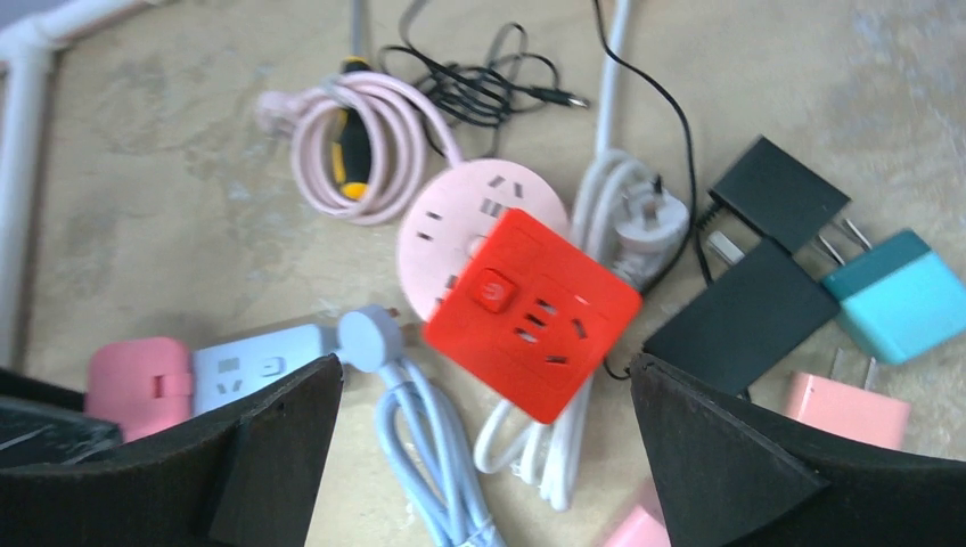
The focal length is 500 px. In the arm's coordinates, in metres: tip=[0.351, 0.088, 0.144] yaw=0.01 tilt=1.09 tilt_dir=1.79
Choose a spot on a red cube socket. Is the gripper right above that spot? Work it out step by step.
Red cube socket: at (534, 313)
Where the gripper would land: (518, 372)
Offset right in the image ~ 0.007 m
Offset up in the image ~ 0.020 m
Image right, in the arm's axes = (cos(yaw), sin(yaw)) = (cos(0.01), sin(0.01)) = (1.000, 0.010)
Image up, in the arm's axes = (-sin(yaw), cos(yaw)) = (-0.010, 1.000)
Move = offset right * image right + offset up * image up = 0.007 * (1.000, 0.010) + 0.020 * (-0.010, 1.000) = (0.007, 0.020) m
New position = tip + move = (0.351, 0.088) + (0.007, 0.020) = (0.358, 0.108) m
Length of the move = sqrt(0.007**2 + 0.020**2) = 0.021 m
Lined up (within 0.02 m)? 0.021 >= 0.02, so no
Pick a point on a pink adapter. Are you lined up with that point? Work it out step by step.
Pink adapter: at (139, 370)
Where the gripper would land: (518, 372)
Offset right in the image ~ -0.271 m
Offset up in the image ~ 0.009 m
Image right, in the arm's axes = (cos(yaw), sin(yaw)) = (cos(0.01), sin(0.01)) = (1.000, 0.010)
Image up, in the arm's axes = (-sin(yaw), cos(yaw)) = (-0.010, 1.000)
Move = offset right * image right + offset up * image up = -0.271 * (1.000, 0.010) + 0.009 * (-0.010, 1.000) = (-0.271, 0.006) m
New position = tip + move = (0.351, 0.088) + (-0.271, 0.006) = (0.080, 0.094) m
Length of the move = sqrt((-0.271)**2 + 0.006**2) = 0.271 m
Lined up (within 0.02 m)? 0.271 >= 0.02, so no
